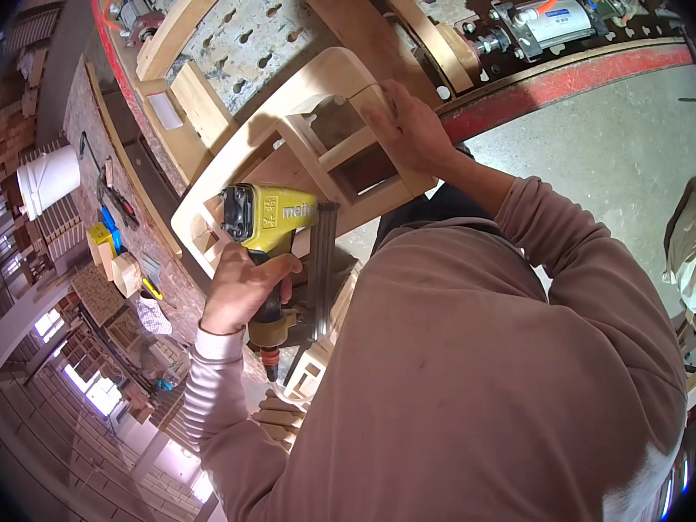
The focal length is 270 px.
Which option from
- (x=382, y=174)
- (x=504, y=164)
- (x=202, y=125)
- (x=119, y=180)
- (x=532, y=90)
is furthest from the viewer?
(x=504, y=164)

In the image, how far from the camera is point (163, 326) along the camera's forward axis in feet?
3.569

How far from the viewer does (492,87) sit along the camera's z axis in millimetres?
275

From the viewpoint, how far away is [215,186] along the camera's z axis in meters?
0.443

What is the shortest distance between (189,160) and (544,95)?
73.3 centimetres

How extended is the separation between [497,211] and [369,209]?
0.592 ft

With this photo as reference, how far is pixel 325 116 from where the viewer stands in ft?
1.575

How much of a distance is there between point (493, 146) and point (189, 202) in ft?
3.712

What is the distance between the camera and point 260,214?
0.822 ft

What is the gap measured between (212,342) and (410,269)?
0.241 meters

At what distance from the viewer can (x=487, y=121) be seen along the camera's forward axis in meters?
0.303

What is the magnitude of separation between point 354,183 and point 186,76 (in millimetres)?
528

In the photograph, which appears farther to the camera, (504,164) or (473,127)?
(504,164)

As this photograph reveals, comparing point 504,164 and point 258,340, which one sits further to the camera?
point 504,164

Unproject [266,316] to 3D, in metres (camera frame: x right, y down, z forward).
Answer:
(-0.099, 0.068, 0.309)

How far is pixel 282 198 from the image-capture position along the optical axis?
26.7cm

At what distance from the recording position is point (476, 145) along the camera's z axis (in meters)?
0.979

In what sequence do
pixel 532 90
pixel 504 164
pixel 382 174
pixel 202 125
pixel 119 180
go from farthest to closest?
pixel 504 164
pixel 119 180
pixel 202 125
pixel 382 174
pixel 532 90

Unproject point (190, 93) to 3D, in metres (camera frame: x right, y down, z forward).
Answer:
(-0.389, -0.412, 0.479)

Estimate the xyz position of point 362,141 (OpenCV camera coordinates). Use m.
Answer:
(0.019, -0.154, 0.323)

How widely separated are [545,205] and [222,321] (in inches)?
14.61

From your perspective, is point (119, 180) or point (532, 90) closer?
point (532, 90)

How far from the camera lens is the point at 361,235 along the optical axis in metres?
1.391
